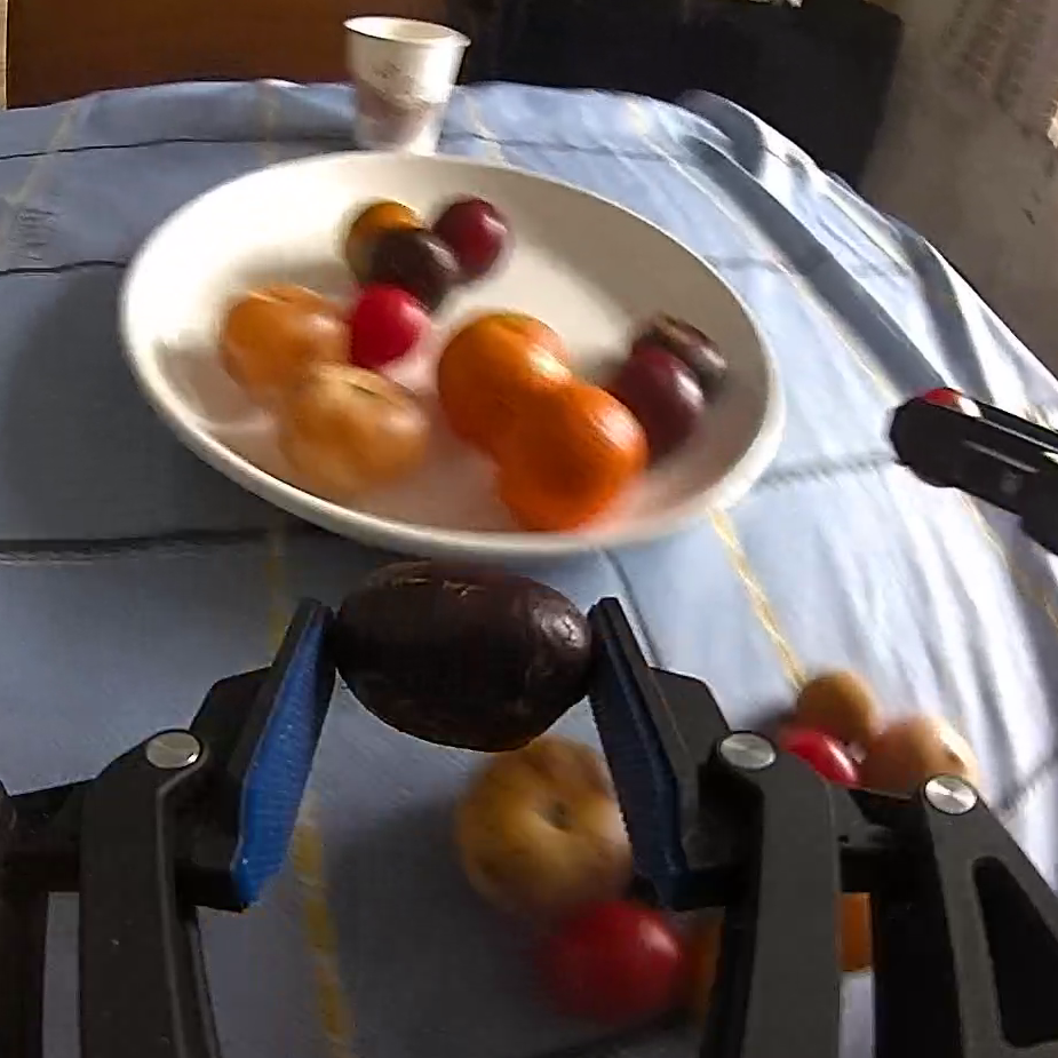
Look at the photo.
Prompt: Width of the dark fruit at (x=470, y=659) greater than 9.5 centimetres?
Response: No

Prompt: Tell me: the dark fruit at (x=470, y=659) or the round white ceramic plate at (x=585, y=267), which is nearer the camera?
Response: The dark fruit

Prompt: I'd like to know the distance between the round white ceramic plate at (x=585, y=267) and the dark fruit at (x=470, y=659). Roughly is fine.
Response: 28 centimetres

